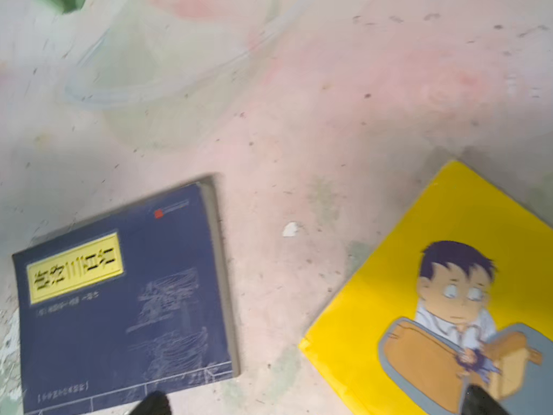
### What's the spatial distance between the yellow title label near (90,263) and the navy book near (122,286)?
around 4 centimetres

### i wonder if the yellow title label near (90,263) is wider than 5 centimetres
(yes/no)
no

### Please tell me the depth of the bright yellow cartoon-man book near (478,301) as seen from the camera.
around 20 centimetres

